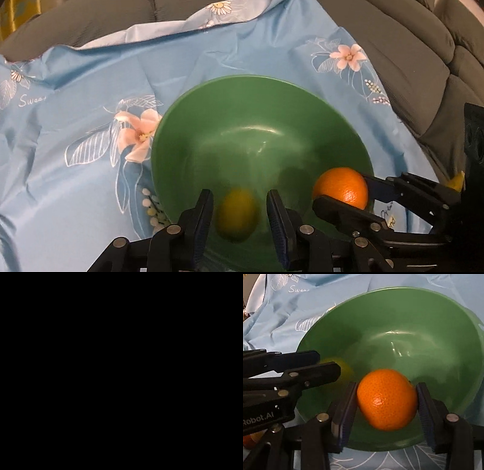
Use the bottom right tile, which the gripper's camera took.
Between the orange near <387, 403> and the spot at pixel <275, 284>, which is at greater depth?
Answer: the spot at pixel <275, 284>
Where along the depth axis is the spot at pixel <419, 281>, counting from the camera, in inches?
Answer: approximately 12.0 inches
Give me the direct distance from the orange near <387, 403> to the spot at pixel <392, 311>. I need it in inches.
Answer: approximately 6.7 inches
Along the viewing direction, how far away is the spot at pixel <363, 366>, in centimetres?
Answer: approximately 23.5 centimetres
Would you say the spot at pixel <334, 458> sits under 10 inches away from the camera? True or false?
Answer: true
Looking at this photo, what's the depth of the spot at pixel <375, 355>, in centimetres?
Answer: approximately 24.1 centimetres
